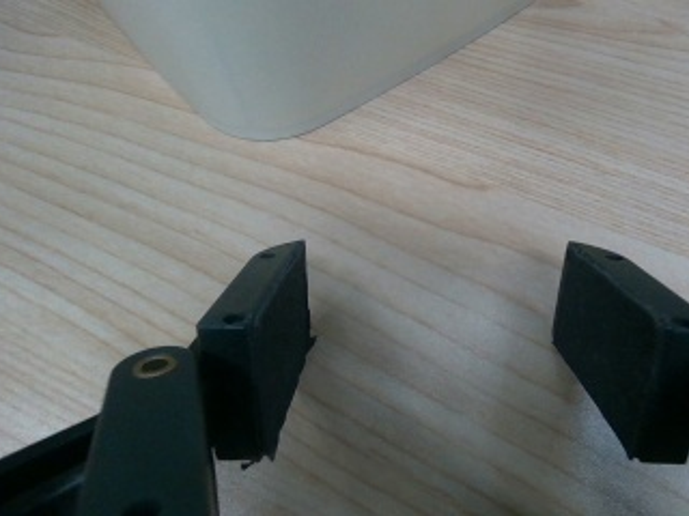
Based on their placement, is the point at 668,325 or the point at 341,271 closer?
the point at 668,325

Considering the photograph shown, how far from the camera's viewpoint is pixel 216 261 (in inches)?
4.85

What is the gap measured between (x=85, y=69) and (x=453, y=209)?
133 millimetres

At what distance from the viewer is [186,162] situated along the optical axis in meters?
0.141

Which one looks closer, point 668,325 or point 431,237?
point 668,325

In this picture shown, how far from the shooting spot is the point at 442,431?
98 millimetres

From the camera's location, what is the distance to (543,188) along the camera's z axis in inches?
5.00

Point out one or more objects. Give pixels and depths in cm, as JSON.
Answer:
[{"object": "bin", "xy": [287, 65], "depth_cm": 12.1}]

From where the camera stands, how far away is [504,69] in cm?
15.2

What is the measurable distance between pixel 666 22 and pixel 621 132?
0.204 feet

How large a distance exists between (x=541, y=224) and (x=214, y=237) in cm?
8.7

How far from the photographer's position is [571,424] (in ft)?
0.315

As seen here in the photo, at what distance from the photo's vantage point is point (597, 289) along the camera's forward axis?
0.251 ft

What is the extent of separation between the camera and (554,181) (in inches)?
5.04

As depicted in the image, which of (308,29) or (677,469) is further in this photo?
(308,29)

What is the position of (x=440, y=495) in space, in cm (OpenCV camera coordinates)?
(1.9, 4.8, 9.2)

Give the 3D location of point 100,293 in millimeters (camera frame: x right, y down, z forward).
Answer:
(-60, 9, 121)

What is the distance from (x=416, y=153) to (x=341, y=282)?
0.047m
